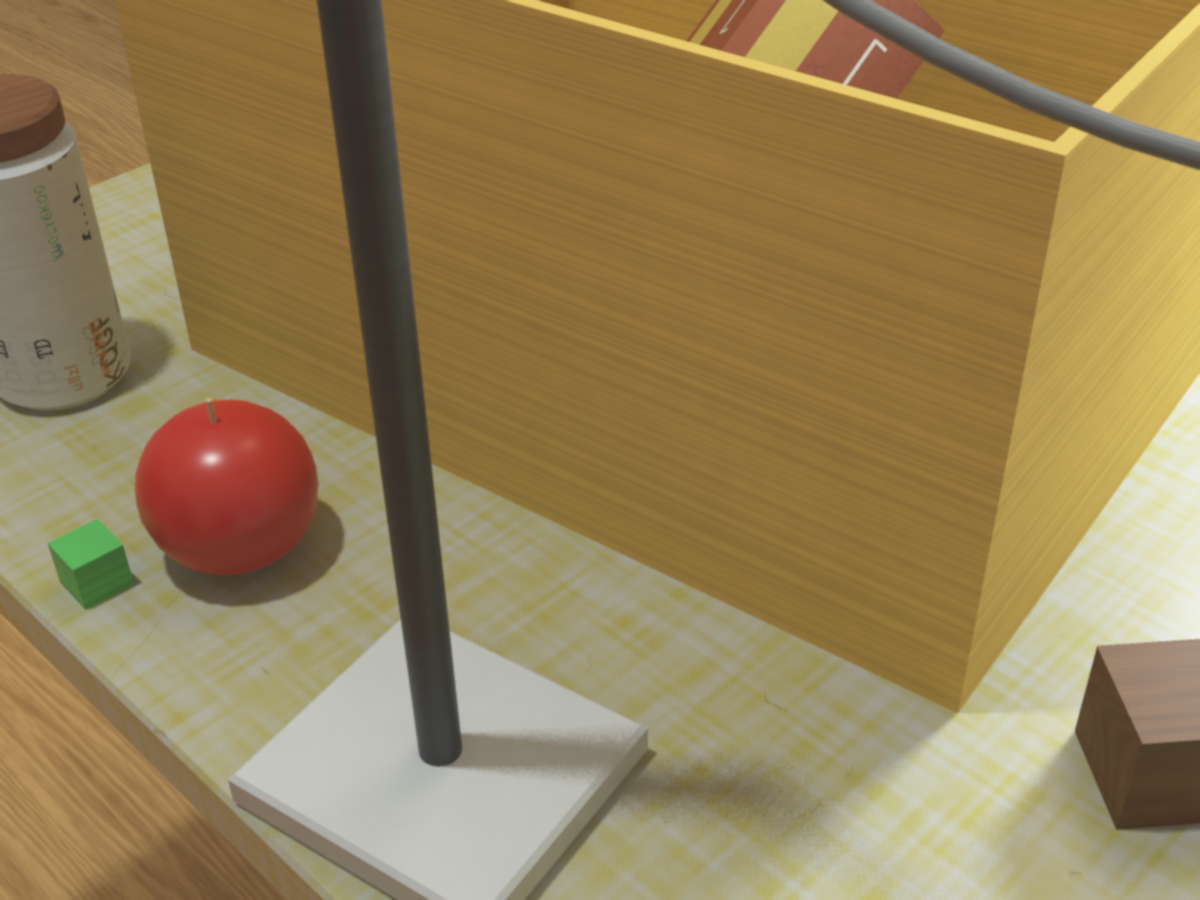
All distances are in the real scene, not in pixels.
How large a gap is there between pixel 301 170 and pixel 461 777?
0.25 meters

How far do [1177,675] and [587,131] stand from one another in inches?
10.37

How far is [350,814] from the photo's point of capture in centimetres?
49.3

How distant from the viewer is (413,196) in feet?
1.88

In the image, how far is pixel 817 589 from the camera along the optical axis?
553 mm

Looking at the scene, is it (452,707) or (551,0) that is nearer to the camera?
(452,707)

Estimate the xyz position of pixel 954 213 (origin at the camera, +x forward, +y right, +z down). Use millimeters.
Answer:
(436, 102, -68)

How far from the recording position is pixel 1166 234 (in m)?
0.54

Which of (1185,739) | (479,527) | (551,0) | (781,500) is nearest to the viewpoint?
(1185,739)

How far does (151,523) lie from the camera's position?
1.887 feet

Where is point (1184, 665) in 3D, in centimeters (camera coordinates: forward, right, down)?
(50.1, 19.2, 7.1)

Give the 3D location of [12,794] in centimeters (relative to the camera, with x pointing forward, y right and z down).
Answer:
(128.1, -49.5, 29.0)

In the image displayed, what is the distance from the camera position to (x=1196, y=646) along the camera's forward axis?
0.51 m

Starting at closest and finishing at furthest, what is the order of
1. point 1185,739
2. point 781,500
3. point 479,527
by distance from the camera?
1. point 1185,739
2. point 781,500
3. point 479,527

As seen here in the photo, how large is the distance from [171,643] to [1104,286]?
14.13 inches

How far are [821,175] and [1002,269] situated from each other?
6.1 cm

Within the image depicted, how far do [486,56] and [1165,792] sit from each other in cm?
33.0

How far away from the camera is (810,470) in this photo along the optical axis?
523 mm

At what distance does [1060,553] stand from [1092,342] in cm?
11.2

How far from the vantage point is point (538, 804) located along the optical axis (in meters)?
0.49

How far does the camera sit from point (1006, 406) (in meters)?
0.46

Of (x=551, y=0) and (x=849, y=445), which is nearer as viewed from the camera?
(x=849, y=445)
